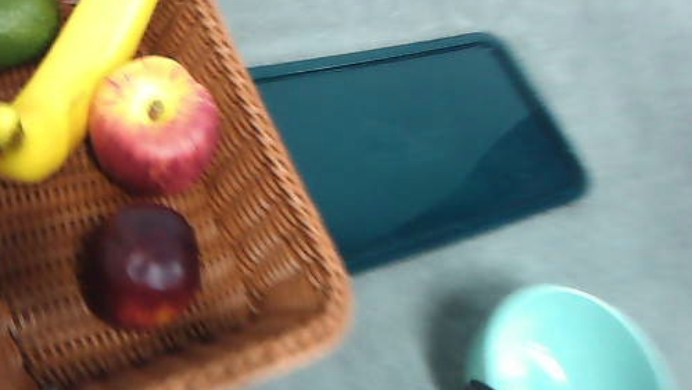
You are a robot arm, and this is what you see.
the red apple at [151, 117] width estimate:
6.9 centimeters.
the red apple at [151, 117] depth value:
32.2 centimeters.
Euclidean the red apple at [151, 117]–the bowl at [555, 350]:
29.9 centimeters.
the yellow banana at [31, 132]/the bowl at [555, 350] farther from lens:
The bowl.
